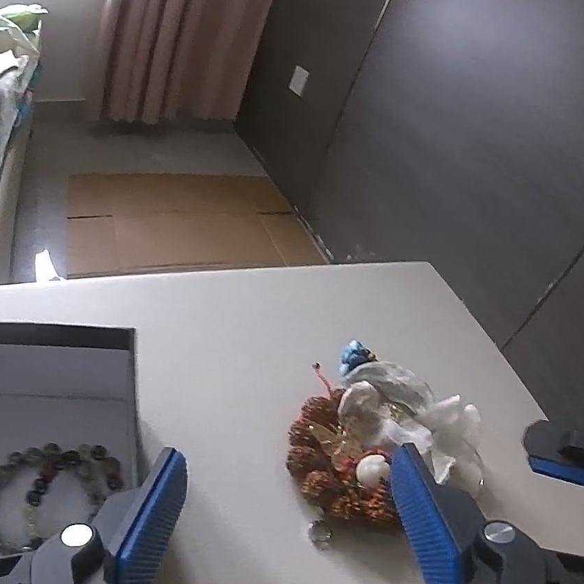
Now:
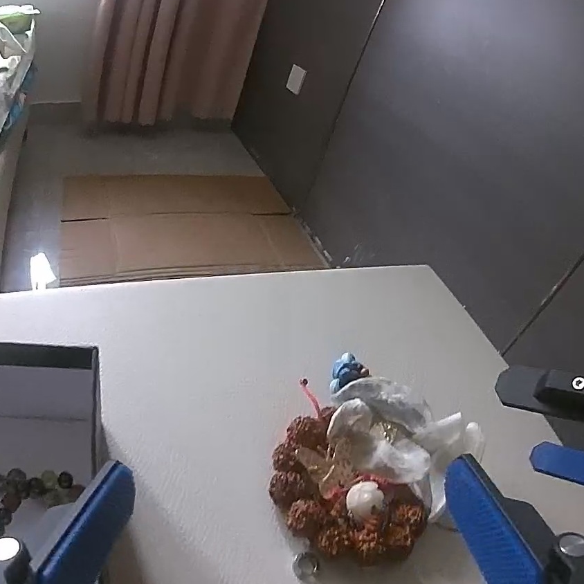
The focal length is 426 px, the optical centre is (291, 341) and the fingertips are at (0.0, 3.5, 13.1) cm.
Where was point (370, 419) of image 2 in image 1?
[377, 400]
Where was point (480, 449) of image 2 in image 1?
[478, 429]
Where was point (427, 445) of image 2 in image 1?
[429, 424]
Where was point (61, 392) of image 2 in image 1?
[98, 372]
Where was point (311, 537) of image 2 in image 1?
[325, 505]
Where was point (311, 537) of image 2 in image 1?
[324, 505]
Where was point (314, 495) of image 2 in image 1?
[327, 466]
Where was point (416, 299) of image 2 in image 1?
[418, 294]
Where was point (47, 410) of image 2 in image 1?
[81, 390]
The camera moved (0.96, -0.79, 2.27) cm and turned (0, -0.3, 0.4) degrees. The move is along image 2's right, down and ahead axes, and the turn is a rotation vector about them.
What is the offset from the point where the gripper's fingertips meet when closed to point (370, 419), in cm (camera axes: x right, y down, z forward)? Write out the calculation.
Match in image 1: (377, 400)
Lens distortion: small
Without the rotation = (377, 400) rotated by (0, 0.3, -0.4) degrees = (380, 399)
Shift in y = 399 − 419 = -20 px
Pixels from centre = 399 − 341 = 58 px
Depth = (focal length × move down − pixels from centre × move ahead) / shift = (426 × (-0.79) − 58 × 2.27) / (-20) = (-336.54 − 131.66) / (-20) = -468.2 / (-20) = 23.4 cm
Right of the camera ≈ 4.5 cm
Down from the camera ≈ 4.4 cm
Offset = (right, down, depth) − fingertips = (4.5, 4.4, 23.4) − (0.0, 3.5, 13.1) = (4.5, 0.9, 10.3) cm
Would the fingertips close on that exact spot? no
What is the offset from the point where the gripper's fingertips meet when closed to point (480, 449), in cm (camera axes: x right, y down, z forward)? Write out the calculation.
Match in image 1: (478, 429)
Lens distortion: too large to triangulate
Depth by eye ≈ 22.6 cm
Right of the camera ≈ 11.1 cm
Down from the camera ≈ 6.3 cm
Offset = (right, down, depth) − fingertips = (11.1, 6.3, 22.6) − (0.0, 3.5, 13.1) = (11.1, 2.8, 9.5) cm
Would the fingertips close on that exact spot? no
